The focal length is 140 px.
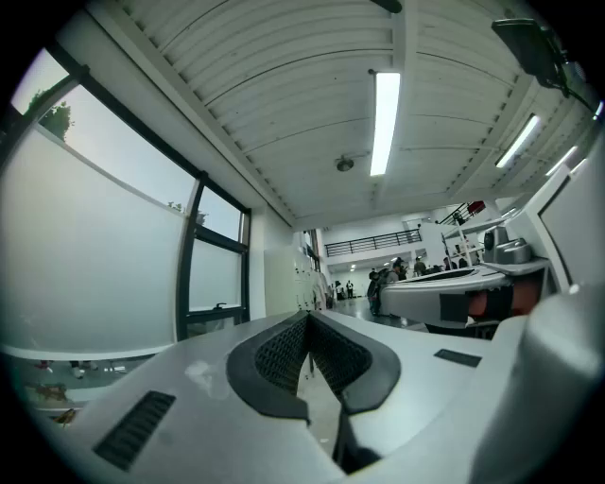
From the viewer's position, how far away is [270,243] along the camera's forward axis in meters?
2.074

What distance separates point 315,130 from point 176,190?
58.84 inches

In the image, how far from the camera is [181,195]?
1094mm

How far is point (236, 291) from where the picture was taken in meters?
1.656

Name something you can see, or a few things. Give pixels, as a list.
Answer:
- pale translucent screen (86, 256)

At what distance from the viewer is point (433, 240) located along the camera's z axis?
8.629 ft

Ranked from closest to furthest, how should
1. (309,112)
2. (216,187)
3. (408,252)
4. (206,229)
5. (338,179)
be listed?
(309,112) < (206,229) < (216,187) < (338,179) < (408,252)

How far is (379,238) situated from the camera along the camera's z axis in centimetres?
297.4

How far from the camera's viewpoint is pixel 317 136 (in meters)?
1.343

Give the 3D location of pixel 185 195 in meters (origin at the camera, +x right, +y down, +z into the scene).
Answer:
(-1.189, -0.447, 1.134)

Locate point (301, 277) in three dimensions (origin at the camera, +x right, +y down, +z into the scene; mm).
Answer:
(-70, 489, 1846)

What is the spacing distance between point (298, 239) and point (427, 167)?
2798 millimetres

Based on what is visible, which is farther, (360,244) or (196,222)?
(360,244)

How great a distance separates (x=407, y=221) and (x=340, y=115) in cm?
281.7

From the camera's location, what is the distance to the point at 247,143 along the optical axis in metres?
1.326

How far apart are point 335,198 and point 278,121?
1560 mm

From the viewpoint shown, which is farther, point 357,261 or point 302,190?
point 357,261

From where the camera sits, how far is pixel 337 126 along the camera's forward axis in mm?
1227
